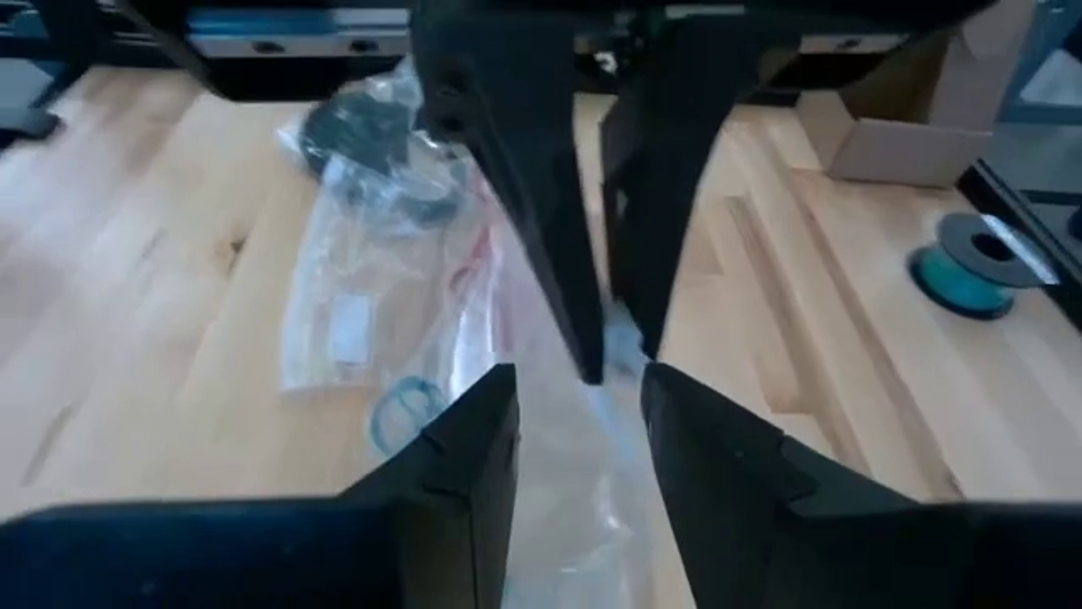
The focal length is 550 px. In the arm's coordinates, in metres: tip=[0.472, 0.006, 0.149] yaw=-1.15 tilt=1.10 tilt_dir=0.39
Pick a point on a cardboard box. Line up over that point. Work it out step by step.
Cardboard box: pixel (900, 129)
Where the gripper would land: (546, 605)
Gap right in the image: about 0.263 m
Gap up in the image: about 0.308 m
Image right, in the arm's axes = (cos(yaw), sin(yaw)) = (cos(-1.15), sin(-1.15)) = (0.408, -0.913)
Image up, in the arm's axes = (-sin(yaw), cos(yaw)) = (0.913, 0.408)
Move = gap right * image right + gap up * image up = 0.263 * (0.408, -0.913) + 0.308 * (0.913, 0.408) = (0.389, -0.114) m
Target = tip + move = (0.472, 0.006) + (0.389, -0.114) = (0.861, -0.108) m
Length of the move = sqrt(0.389^2 + (-0.114)^2) = 0.405 m
Lined up before moving (within 0.02 m)? 0.405 >= 0.02, so no
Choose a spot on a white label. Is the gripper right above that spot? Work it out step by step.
White label: pixel (350, 313)
Where the gripper would land: (546, 605)
Gap right in the image: about -0.111 m
Gap up in the image: about 0.144 m
Image right, in the arm's axes = (cos(yaw), sin(yaw)) = (cos(-1.15), sin(-1.15)) = (0.408, -0.913)
Image up, in the arm's axes = (-sin(yaw), cos(yaw)) = (0.913, 0.408)
Move = gap right * image right + gap up * image up = -0.111 * (0.408, -0.913) + 0.144 * (0.913, 0.408) = (0.086, 0.160) m
Target = tip + move = (0.472, 0.006) + (0.086, 0.160) = (0.558, 0.166) m
Length of the move = sqrt(0.086^2 + 0.160^2) = 0.182 m
Lined up (within 0.02 m)? 0.182 >= 0.02, so no
